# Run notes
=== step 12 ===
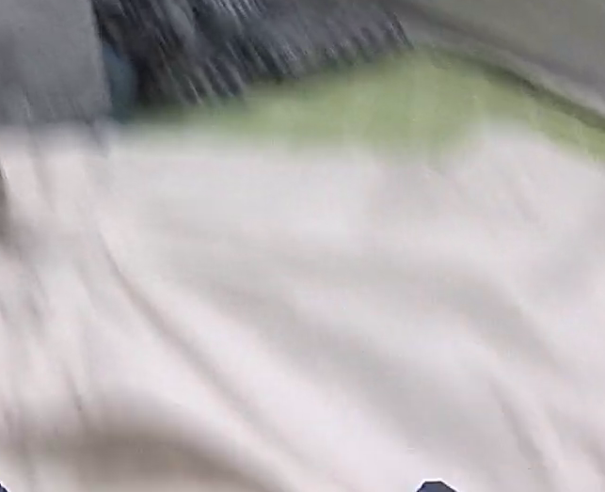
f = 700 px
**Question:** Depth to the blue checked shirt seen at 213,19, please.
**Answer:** 340 mm

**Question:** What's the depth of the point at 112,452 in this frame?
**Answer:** 233 mm

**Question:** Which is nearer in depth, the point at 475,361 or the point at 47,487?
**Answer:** the point at 47,487

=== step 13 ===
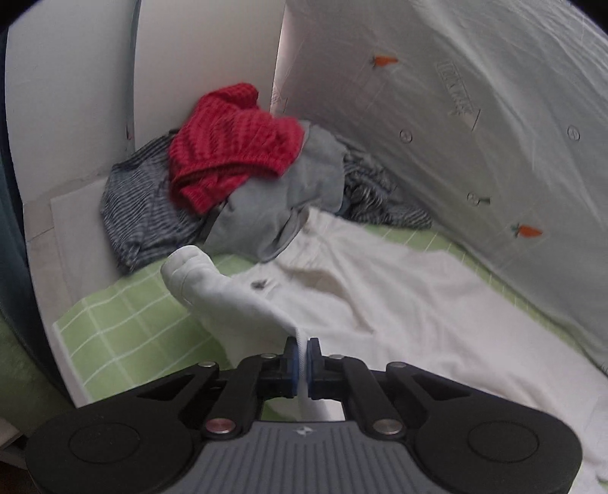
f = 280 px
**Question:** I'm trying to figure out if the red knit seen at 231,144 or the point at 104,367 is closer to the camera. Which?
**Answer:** the point at 104,367

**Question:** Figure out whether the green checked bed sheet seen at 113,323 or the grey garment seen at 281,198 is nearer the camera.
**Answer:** the green checked bed sheet

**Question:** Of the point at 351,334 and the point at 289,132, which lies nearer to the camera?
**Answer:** the point at 351,334

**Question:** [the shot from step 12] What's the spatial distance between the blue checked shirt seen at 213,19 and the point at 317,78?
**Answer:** 106 mm

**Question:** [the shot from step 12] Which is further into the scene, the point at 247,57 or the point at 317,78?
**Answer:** the point at 317,78

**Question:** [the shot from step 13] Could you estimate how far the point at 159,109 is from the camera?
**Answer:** 468 mm

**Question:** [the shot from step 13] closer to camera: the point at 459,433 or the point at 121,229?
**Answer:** the point at 459,433

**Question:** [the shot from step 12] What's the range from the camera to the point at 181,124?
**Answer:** 340 mm

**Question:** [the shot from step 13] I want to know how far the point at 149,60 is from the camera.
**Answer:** 380 mm

